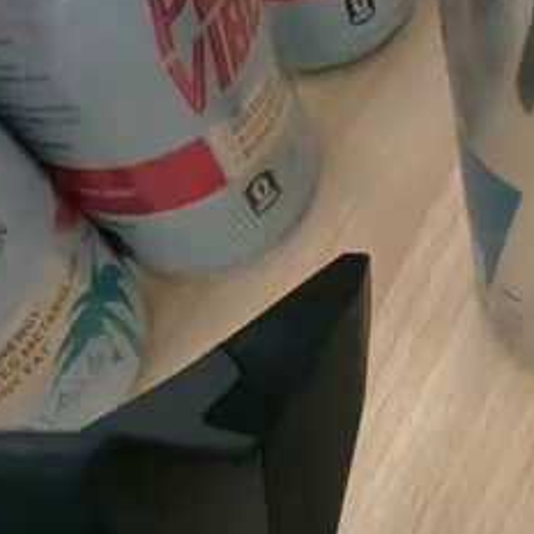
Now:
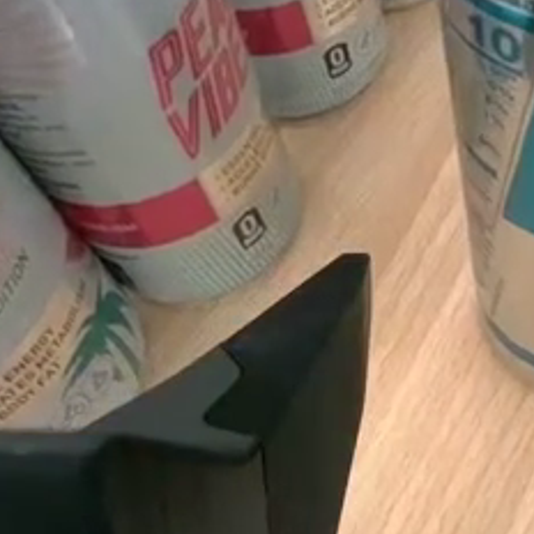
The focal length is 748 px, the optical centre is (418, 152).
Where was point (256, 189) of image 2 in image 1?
[270, 150]
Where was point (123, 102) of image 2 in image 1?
[115, 49]
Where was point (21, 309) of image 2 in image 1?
[2, 290]
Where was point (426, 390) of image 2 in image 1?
[462, 375]
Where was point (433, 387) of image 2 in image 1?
[469, 373]
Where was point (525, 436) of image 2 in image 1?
out of view
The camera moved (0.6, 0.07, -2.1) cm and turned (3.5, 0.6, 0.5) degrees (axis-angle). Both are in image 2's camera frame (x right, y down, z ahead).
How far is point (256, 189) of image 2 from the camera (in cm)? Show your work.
Same point in image 1: (270, 150)
Lens distortion: small
With the camera's turn undone = (270, 150) rotated by (-3.5, -0.6, -0.5) degrees = (262, 197)
Parallax in y = 197 - 189 = 8 px, too small to triangulate
Estimated depth ≈ 18.0 cm
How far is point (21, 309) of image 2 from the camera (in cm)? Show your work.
Same point in image 1: (2, 290)
Lens distortion: small
With the camera's turn undone = (2, 290) rotated by (-3.5, -0.6, -0.5) degrees = (-13, 343)
Parallax in x = -13 - 21 = -34 px
Pixels from centre = -13 - 418 = -431 px
Depth = (focal length × move right - pixels from centre × move ahead) / parallax = (748 × 0.6 - (-431) × (-2.1)) / (-34) = (448.8 - 905.1) / (-34) = -456.3 / (-34) = 13.4 cm
